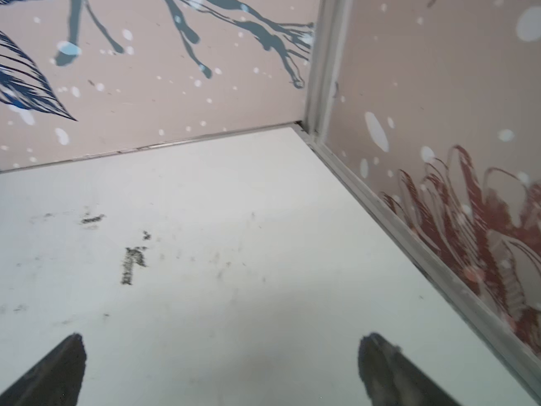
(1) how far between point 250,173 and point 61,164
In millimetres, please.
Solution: 303 millimetres.
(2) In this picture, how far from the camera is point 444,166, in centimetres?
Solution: 35.1 centimetres.
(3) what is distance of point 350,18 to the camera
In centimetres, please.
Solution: 43.3 centimetres.
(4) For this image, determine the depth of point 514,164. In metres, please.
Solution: 0.288 metres.
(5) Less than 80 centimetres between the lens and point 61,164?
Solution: Yes.
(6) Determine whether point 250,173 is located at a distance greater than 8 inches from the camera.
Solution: Yes.
